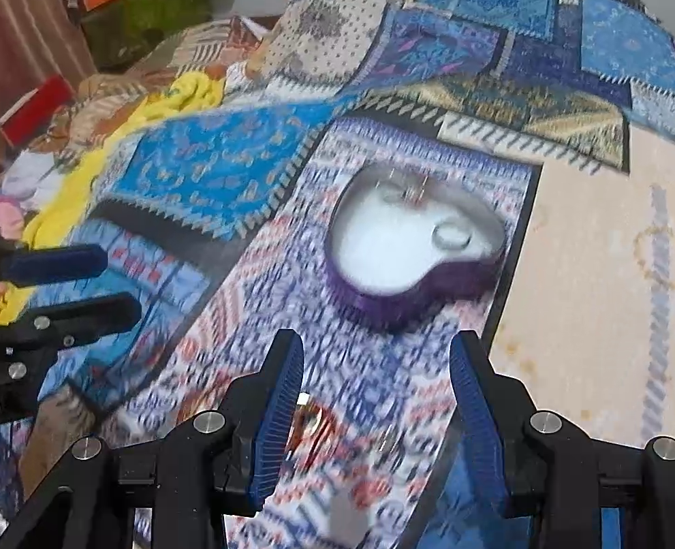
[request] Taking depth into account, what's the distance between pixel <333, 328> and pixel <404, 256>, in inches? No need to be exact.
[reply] Somewhere around 2 in.
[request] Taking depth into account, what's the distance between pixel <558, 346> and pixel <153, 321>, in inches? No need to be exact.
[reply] Somewhere around 10 in.
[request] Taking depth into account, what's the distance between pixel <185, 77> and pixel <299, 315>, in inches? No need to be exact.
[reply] Somewhere around 27 in.
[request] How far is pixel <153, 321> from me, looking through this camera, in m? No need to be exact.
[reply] Somewhere near 0.25 m.
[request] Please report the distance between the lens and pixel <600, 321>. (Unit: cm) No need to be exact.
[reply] 21 cm from the camera.
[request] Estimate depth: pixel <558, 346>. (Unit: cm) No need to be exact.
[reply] Its depth is about 20 cm.
